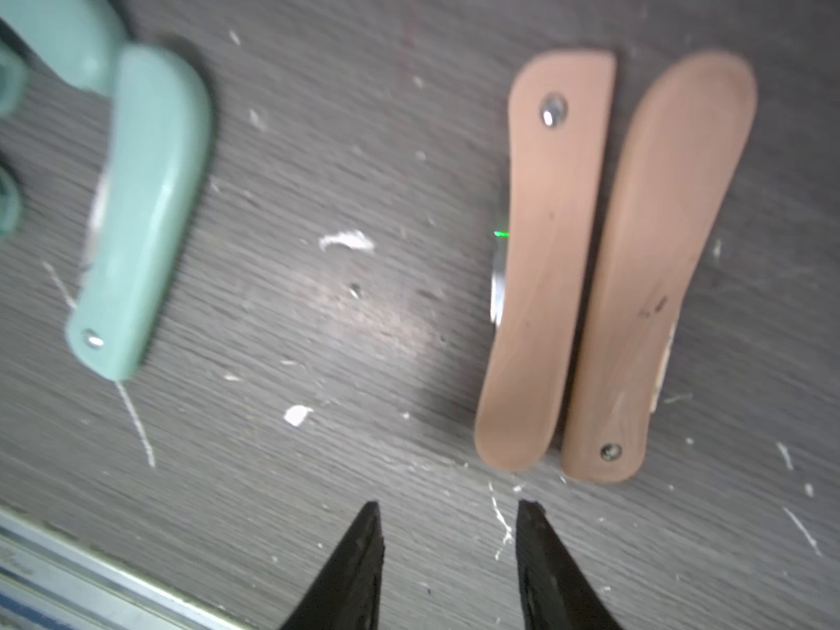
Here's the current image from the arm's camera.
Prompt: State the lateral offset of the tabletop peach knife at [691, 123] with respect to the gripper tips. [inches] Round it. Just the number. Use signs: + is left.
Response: -2

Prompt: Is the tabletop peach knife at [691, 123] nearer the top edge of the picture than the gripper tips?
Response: yes

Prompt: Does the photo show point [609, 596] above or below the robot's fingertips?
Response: below

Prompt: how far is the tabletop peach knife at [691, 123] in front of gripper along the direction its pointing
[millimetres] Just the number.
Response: 19

